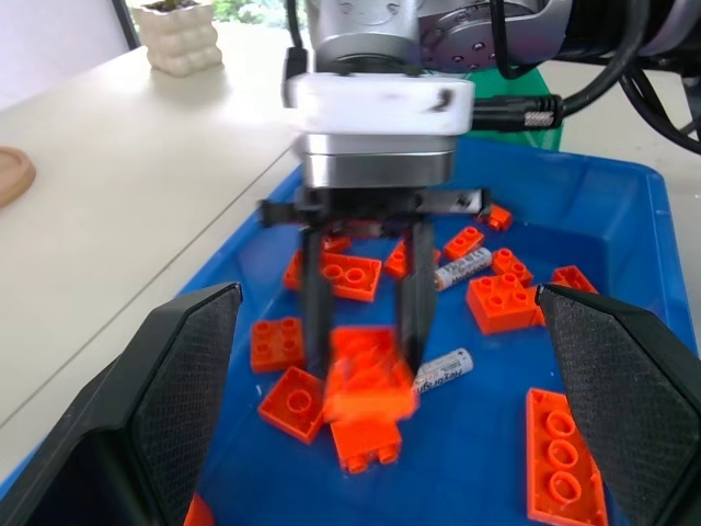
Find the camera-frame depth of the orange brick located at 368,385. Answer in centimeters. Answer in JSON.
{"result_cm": 16.9}

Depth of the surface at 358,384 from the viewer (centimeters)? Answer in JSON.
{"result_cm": 17.0}

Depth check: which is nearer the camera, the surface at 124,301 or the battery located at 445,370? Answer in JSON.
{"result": "battery located at 445,370"}

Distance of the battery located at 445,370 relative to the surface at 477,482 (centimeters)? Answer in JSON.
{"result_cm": 5.6}

